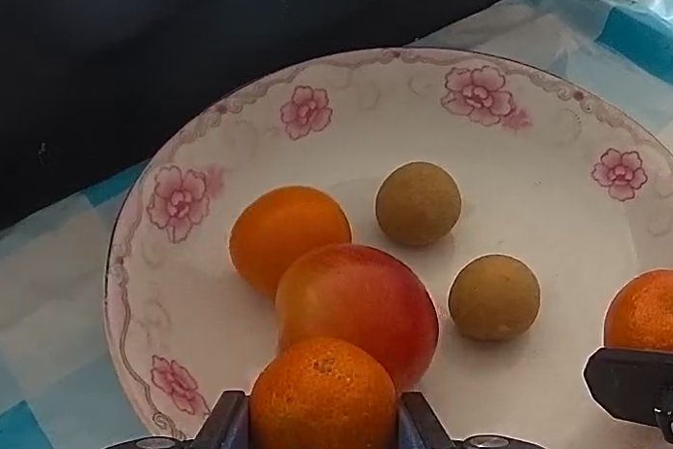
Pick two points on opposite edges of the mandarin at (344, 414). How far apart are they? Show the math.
Actual size ≈ 2.7 cm
Edges: (251, 414), (396, 414)
Size in the image = 396 − 251 = 145 px
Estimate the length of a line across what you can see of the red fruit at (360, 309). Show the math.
Actual size ≈ 3.8 cm
Edges: (280, 282), (438, 336)
Size in the image = √((438 − 280)² + (336 − 282)²) = 167 px
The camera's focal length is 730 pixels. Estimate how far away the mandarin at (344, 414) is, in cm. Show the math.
Distance from the camera = focal length × actual size ÷ size in the image = 730 × 2.7 ÷ 145 = 13.6 cm
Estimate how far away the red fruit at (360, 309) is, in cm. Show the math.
Distance from the camera = focal length × actual size ÷ size in the image = 730 × 3.8 ÷ 167 = 16.6 cm
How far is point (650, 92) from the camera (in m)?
0.273
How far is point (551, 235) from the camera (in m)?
0.221
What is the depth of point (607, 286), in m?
0.207
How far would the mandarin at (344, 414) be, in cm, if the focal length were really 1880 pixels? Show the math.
Distance from the camera = focal length × actual size ÷ size in the image = 1880 × 2.7 ÷ 145 = 35.0 cm
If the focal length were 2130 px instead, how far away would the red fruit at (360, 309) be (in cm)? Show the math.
Distance from the camera = focal length × actual size ÷ size in the image = 2130 × 3.8 ÷ 167 = 48.5 cm
